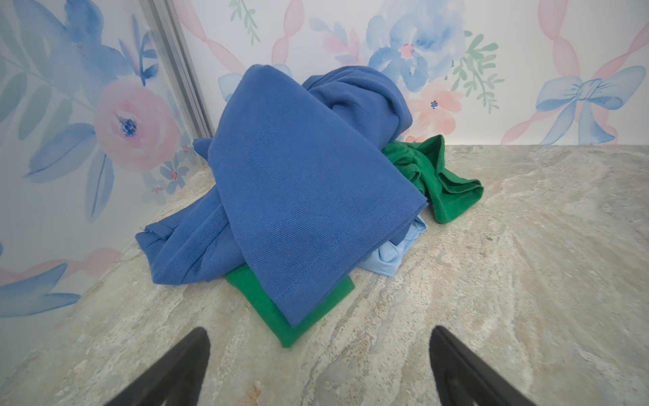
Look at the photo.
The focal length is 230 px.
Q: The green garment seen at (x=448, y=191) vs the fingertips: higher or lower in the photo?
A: higher
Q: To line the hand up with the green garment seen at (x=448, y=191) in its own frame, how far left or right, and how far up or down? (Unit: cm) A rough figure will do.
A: right by 16 cm / down by 2 cm
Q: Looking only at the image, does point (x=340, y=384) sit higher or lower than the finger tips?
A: lower
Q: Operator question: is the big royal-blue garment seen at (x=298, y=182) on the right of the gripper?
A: no
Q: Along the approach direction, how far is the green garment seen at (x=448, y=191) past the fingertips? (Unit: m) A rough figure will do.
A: approximately 0.20 m
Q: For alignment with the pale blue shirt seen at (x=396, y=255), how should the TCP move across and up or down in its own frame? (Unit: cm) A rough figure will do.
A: right by 8 cm / down by 5 cm
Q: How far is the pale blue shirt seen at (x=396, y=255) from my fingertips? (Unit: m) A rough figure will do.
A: approximately 0.14 m
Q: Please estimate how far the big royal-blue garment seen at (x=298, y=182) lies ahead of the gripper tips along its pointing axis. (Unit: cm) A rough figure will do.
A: approximately 12 cm
